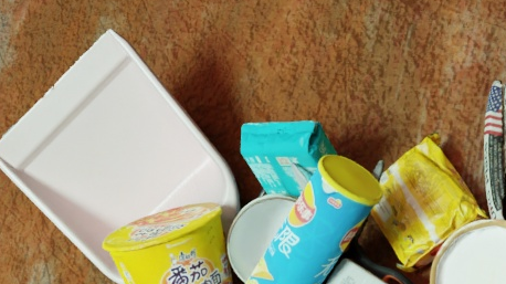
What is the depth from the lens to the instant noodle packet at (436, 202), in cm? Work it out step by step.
Edges: (385, 169), (435, 251)
Physical size across the line of sight ≈ 10.3 cm
Size in pixels = sqrt((435 - 385)^2 + (251 - 169)^2) = 96 px
Focal length ≈ 1010 px
Depth = focal length * physical size / size in pixels = 1010 * 10.3 / 96 = 108.4 cm
